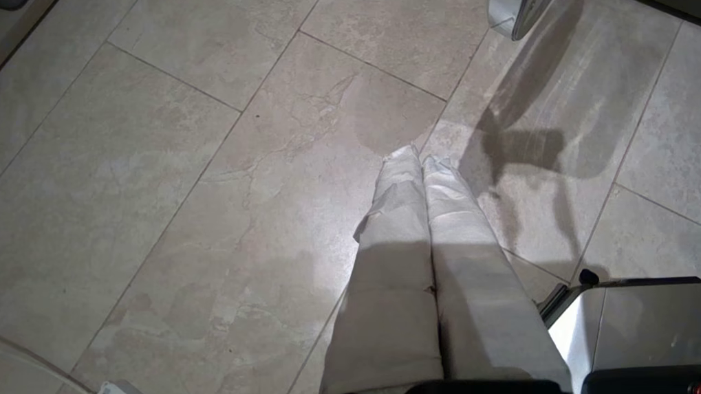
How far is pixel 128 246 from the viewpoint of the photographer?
811mm

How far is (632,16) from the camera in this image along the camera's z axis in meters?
0.84

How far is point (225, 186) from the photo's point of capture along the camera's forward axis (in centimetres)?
82.5

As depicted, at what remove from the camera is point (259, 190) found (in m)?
0.82

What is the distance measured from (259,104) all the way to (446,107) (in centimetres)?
35.5

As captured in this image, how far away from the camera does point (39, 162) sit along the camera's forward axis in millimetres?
862

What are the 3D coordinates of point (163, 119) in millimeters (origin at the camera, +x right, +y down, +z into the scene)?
(-353, -147, 866)

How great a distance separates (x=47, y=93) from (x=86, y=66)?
89mm

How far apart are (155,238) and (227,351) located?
0.24 meters

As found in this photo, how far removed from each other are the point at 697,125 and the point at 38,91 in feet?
4.13

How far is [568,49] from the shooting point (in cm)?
83.5

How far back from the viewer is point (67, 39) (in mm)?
923

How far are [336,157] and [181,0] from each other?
47.6 centimetres

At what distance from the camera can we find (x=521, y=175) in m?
0.79

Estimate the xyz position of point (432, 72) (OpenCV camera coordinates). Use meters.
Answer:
(0.158, -0.240, 0.849)

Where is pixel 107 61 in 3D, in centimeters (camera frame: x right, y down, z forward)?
(-47.9, -26.9, 90.5)

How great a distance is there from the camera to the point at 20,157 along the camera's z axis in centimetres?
86.7

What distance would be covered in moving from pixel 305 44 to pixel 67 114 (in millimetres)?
473
